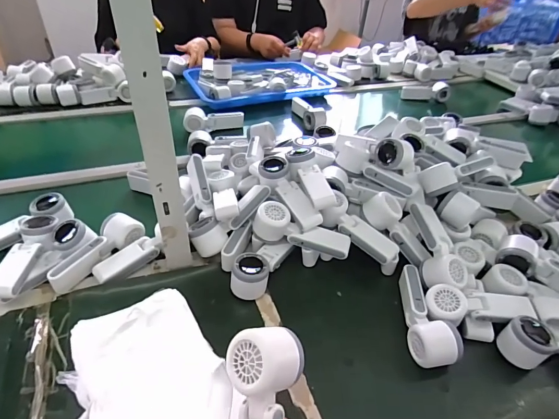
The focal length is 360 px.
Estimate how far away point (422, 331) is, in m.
0.53
